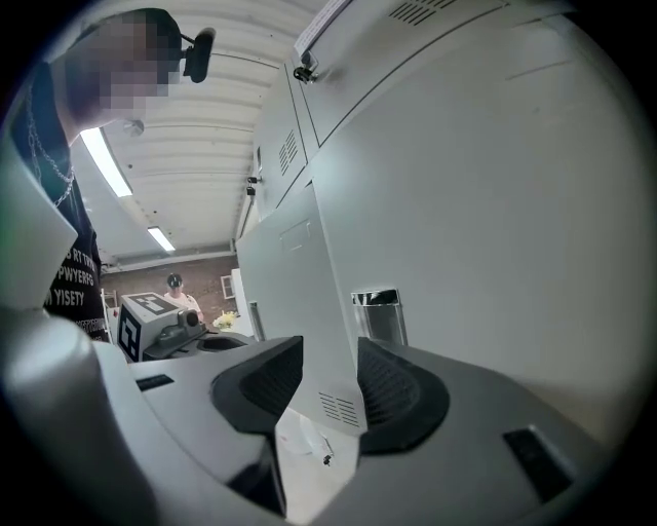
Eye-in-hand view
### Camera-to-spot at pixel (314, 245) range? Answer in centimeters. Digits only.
19.8

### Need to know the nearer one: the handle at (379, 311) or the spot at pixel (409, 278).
spot at pixel (409, 278)

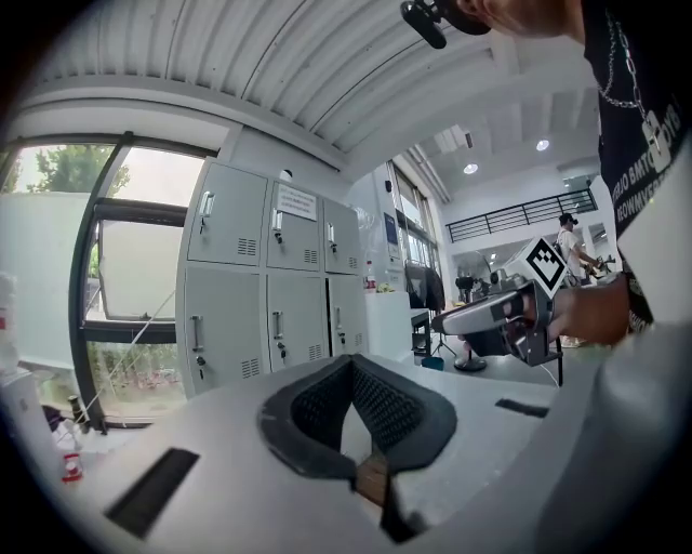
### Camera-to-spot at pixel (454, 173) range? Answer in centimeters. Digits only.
481.0

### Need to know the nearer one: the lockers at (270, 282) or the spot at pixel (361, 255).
lockers at (270, 282)

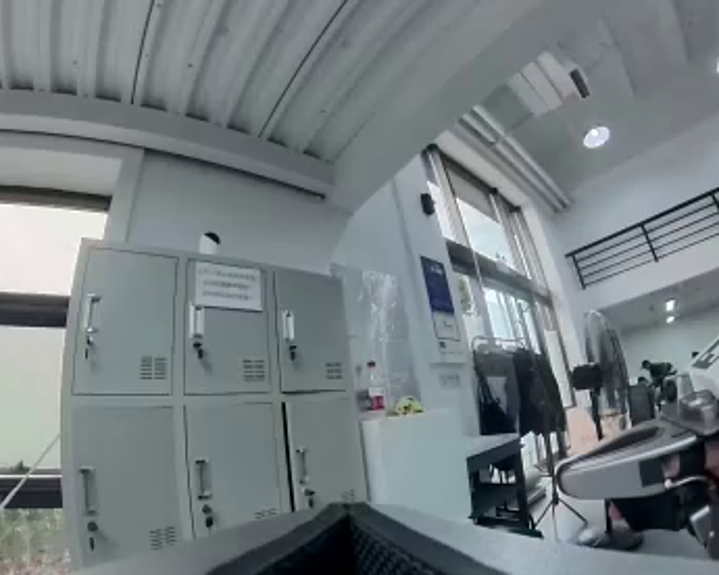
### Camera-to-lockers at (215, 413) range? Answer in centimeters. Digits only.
77.8

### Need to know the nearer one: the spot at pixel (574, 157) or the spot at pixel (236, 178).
spot at pixel (236, 178)

